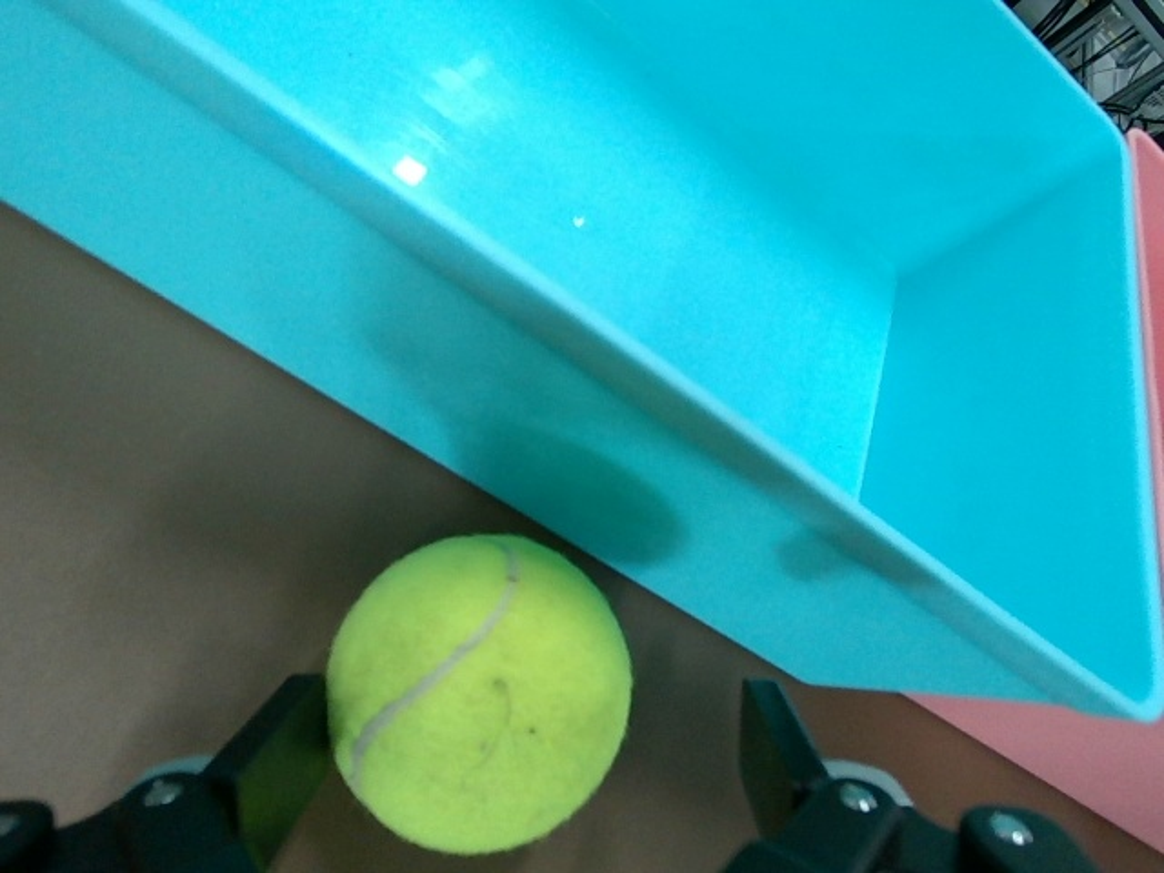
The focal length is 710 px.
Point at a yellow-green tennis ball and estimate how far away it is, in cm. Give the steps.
Pixel: (479, 668)
Opposite edges: (328, 694), (630, 694)
Size in the image = 630 - 328 = 302 px
Actual size ≈ 6.3 cm
Distance from the camera = focal length * actual size / size in the image = 710 * 6.3 / 302 = 14.8 cm
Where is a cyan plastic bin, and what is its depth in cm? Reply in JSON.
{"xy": [753, 290], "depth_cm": 30.3}
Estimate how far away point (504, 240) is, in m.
0.25
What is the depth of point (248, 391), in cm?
19.1
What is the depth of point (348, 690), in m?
0.14
